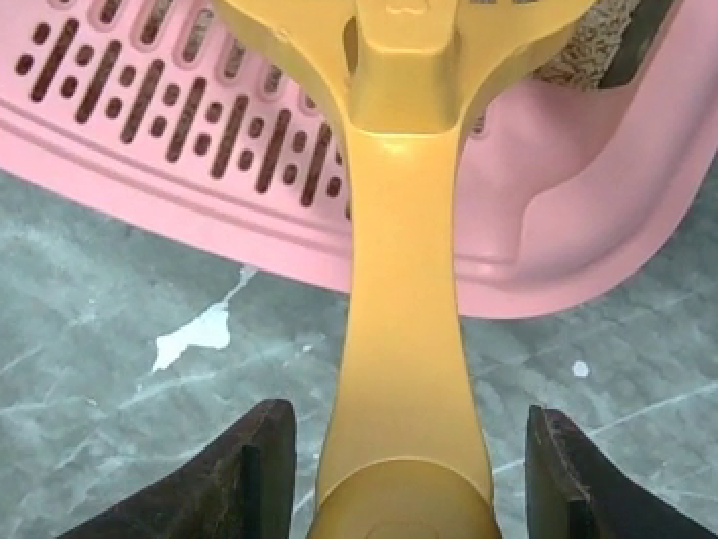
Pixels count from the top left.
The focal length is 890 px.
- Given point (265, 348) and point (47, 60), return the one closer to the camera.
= point (47, 60)
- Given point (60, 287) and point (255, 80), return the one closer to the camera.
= point (255, 80)
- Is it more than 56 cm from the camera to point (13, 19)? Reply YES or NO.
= NO
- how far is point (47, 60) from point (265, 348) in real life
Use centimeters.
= 13.7
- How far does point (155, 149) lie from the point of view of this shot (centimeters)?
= 25.8
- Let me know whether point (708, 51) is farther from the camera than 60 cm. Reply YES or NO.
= NO
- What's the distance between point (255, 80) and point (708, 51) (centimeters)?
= 12.8
